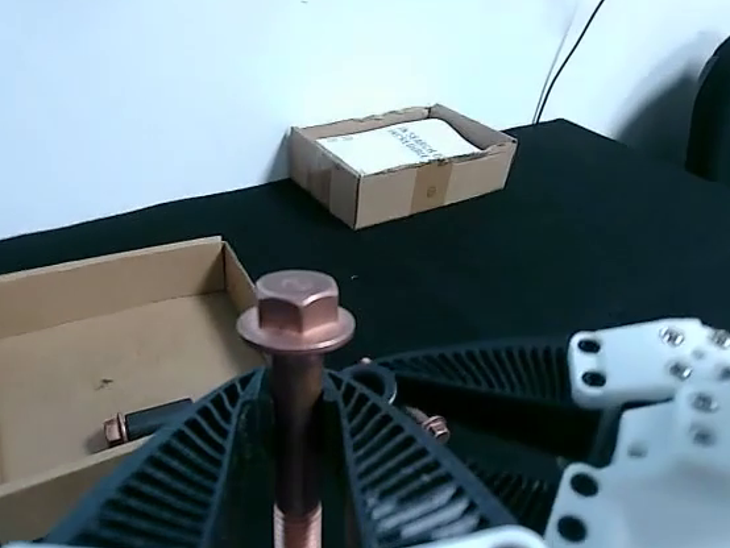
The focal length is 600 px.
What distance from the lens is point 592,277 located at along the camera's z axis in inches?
21.01

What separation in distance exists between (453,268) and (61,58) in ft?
1.152

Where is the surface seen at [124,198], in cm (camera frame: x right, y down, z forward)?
(-21.5, -6.8, 52.8)

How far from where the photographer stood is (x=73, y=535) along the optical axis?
0.255 feet

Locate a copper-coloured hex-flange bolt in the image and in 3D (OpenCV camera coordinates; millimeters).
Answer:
[297, 316], at (-12, 8, 107)

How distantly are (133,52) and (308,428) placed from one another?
446 mm

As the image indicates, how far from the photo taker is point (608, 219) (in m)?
0.640

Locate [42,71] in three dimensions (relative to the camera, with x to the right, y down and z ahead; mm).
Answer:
(-241, -151, 442)

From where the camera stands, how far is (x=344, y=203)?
1.834ft

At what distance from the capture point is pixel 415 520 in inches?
3.27

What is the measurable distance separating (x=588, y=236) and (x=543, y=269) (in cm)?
9.5

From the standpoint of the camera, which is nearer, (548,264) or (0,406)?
(0,406)

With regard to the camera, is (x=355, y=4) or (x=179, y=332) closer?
(x=179, y=332)

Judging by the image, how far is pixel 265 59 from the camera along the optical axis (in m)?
0.543

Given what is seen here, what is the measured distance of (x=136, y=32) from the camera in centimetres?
46.7

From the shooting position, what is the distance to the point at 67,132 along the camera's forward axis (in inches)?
18.60

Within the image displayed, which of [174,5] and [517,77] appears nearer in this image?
[174,5]

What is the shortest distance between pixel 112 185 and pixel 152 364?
0.217m
